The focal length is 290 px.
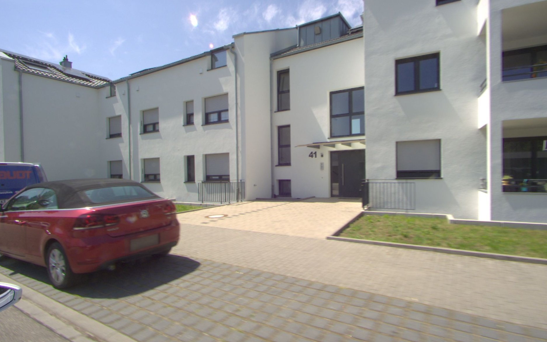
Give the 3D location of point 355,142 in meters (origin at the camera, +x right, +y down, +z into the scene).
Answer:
(3.34, -1.11, 11.75)

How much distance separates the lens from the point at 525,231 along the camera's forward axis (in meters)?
6.58

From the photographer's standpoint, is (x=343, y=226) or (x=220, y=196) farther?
(x=220, y=196)

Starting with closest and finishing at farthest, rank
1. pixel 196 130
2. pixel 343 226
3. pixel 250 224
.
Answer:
pixel 343 226 → pixel 250 224 → pixel 196 130

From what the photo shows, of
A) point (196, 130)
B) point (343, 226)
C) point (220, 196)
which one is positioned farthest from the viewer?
point (196, 130)

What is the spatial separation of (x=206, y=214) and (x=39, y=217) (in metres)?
5.86

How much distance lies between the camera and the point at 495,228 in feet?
22.6

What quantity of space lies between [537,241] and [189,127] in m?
14.5

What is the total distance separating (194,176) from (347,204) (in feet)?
28.4

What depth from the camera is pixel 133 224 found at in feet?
13.4

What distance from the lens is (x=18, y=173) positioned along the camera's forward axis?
775 cm

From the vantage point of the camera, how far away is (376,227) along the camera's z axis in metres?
7.24

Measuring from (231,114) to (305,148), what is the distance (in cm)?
409

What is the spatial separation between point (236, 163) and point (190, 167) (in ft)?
11.6

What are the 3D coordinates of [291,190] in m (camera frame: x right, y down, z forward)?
(0.98, 0.97, 15.09)

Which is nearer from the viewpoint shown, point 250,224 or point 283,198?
point 250,224

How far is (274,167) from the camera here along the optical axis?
51.5ft

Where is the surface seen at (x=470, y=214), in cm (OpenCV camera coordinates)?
(640, 136, 924)

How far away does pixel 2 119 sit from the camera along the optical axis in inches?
640

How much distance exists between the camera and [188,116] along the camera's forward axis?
1607 cm

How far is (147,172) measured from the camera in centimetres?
1788

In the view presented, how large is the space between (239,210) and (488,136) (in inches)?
337

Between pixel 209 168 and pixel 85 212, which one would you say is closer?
pixel 85 212
